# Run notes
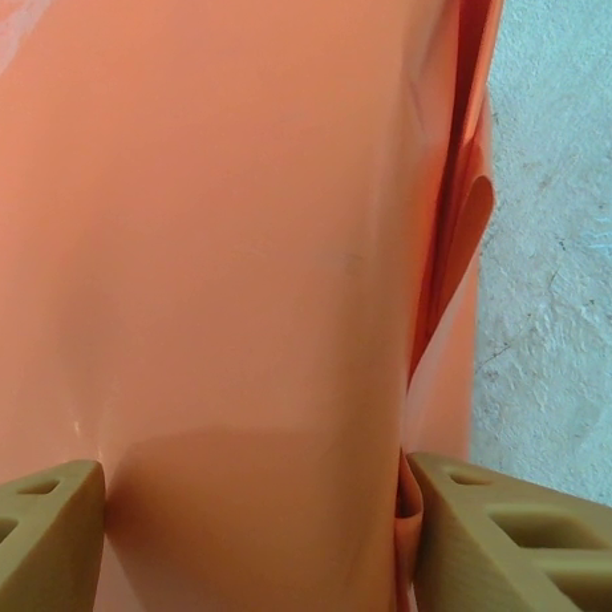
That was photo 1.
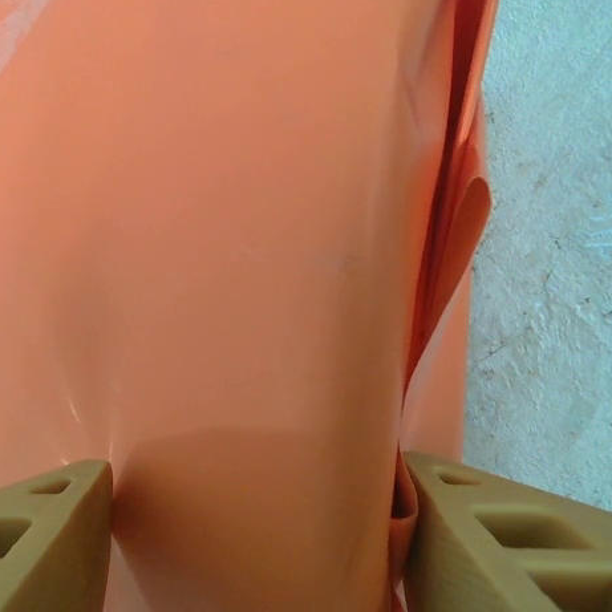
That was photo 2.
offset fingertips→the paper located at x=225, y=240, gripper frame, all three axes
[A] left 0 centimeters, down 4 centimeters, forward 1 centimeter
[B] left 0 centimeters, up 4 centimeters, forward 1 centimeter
B
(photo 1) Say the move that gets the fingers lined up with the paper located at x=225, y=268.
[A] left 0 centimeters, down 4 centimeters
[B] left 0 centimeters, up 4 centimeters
B
